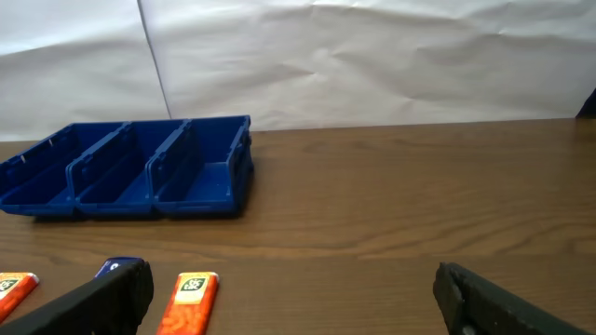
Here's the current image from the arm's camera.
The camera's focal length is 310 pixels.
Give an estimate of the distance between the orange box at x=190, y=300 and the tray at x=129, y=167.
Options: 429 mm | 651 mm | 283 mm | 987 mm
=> 283 mm
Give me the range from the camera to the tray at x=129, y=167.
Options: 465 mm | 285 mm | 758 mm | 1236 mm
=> 465 mm
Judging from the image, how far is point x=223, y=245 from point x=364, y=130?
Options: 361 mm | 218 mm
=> 361 mm
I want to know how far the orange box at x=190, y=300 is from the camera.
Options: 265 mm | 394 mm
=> 265 mm
